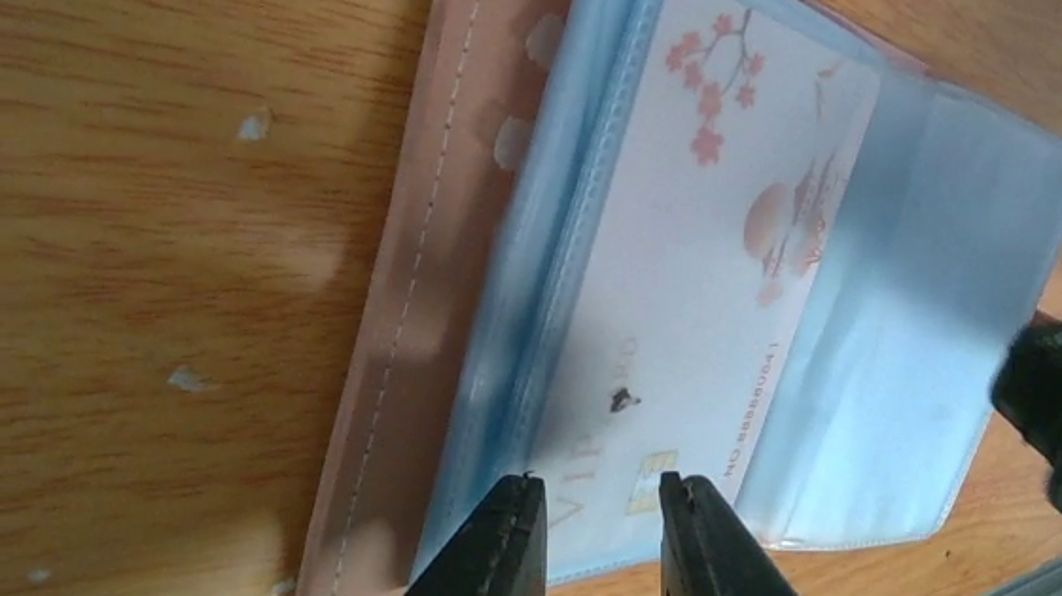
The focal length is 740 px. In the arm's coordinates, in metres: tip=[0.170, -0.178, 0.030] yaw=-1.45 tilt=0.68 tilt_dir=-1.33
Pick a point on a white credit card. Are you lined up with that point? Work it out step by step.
White credit card: pixel (746, 125)
Spot straight below the gripper: (549, 467)
Offset right in the picture ≈ 0.034 m
Offset up in the picture ≈ 0.044 m
Picture right, in the arm's axes = (cos(yaw), sin(yaw)) = (cos(-1.45), sin(-1.45)) = (0.121, -0.993)
Picture up, in the arm's axes = (-sin(yaw), cos(yaw)) = (0.993, 0.121)
Move = offset right × picture right + offset up × picture up = 0.034 × (0.121, -0.993) + 0.044 × (0.993, 0.121) = (0.048, -0.028) m
New position = tip + move = (0.170, -0.178) + (0.048, -0.028) = (0.218, -0.206) m
Distance to move = √(0.048² + (-0.028)²) = 0.056 m
Lined up (within 0.02 m)? 0.056 ≥ 0.02, so no
